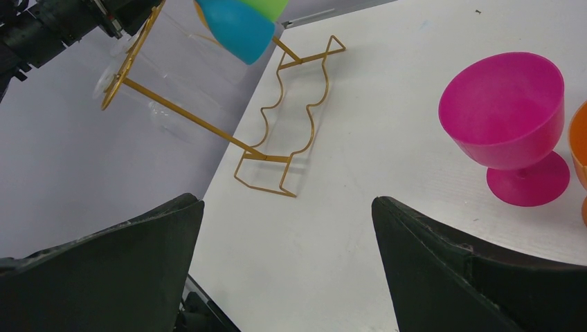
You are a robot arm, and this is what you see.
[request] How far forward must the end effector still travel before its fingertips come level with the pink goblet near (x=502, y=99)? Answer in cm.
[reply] About 14.0 cm
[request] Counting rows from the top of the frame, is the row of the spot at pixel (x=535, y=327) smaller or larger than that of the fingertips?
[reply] Larger
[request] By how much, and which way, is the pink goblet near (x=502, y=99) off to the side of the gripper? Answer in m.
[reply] Right: 0.197 m
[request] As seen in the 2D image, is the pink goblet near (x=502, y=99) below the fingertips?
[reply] No
